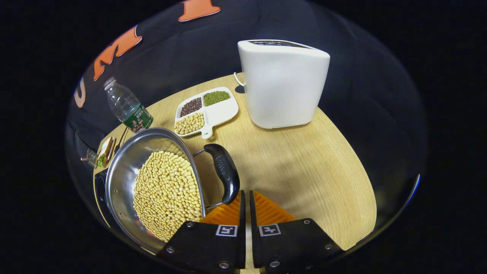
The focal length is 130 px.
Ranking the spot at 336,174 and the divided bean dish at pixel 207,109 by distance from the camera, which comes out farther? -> The divided bean dish at pixel 207,109.
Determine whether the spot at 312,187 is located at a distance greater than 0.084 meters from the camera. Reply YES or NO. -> YES.
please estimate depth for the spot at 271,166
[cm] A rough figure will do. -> 17 centimeters.
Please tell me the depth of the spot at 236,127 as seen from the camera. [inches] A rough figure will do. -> 9 inches.
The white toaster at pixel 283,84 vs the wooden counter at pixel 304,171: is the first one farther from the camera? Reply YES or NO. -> NO.
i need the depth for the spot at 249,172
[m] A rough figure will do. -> 0.17 meters.
